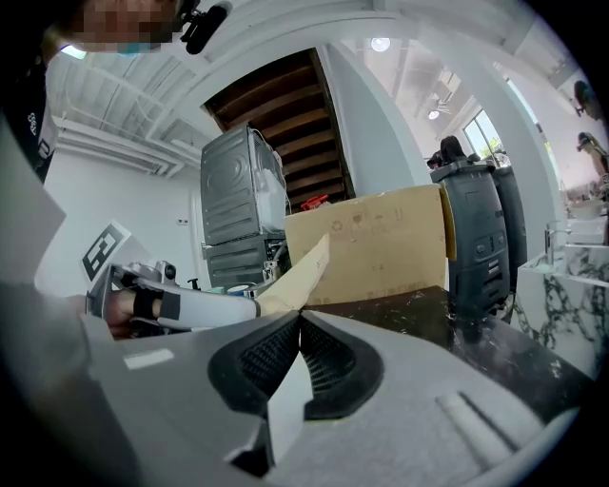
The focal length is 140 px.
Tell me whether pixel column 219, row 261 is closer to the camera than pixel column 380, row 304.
No
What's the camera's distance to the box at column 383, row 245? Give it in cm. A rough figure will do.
Approx. 38 cm
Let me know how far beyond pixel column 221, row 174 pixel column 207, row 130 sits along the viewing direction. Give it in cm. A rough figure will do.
Approx. 45 cm
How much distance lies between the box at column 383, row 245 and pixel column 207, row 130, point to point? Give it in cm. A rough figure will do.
Approx. 211 cm
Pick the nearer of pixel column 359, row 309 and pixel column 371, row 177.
Pixel column 359, row 309
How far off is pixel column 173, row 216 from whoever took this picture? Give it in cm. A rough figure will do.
Approx. 178 cm
